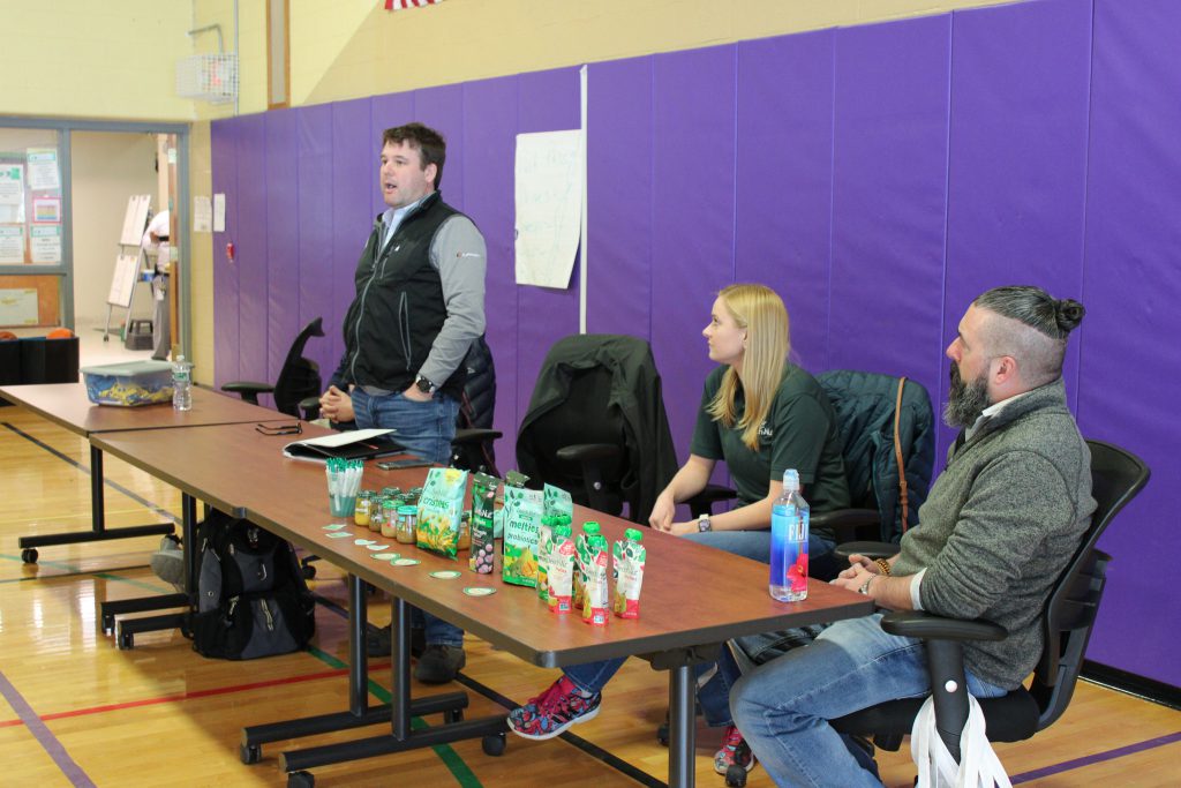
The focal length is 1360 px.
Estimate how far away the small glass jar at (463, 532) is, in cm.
298.3
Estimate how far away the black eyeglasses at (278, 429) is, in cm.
455.5
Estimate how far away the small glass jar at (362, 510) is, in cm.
315.6
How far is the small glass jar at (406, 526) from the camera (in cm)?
300.4
